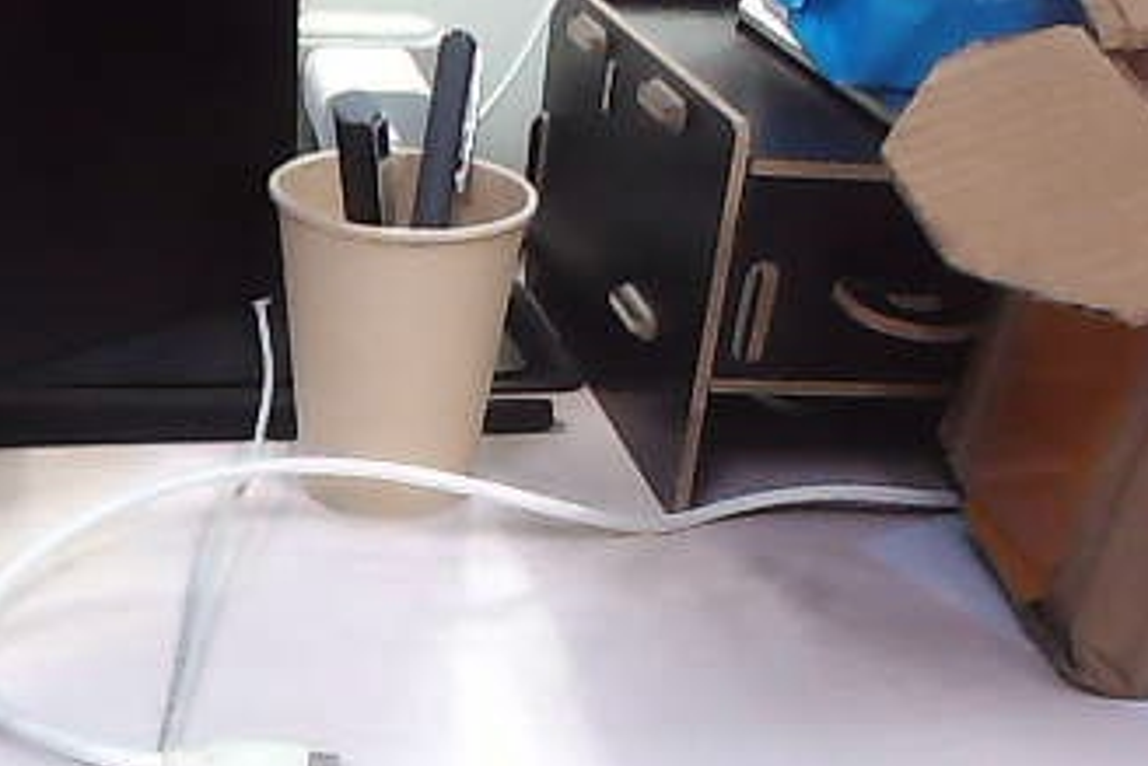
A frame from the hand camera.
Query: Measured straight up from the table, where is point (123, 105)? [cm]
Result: 11.7 cm.
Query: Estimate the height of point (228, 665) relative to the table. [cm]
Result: 0.0 cm.
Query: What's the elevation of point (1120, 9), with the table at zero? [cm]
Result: 15.7 cm.
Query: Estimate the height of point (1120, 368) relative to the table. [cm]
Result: 8.9 cm.
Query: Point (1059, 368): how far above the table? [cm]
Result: 7.7 cm.
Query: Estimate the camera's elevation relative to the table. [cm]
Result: 23.0 cm.
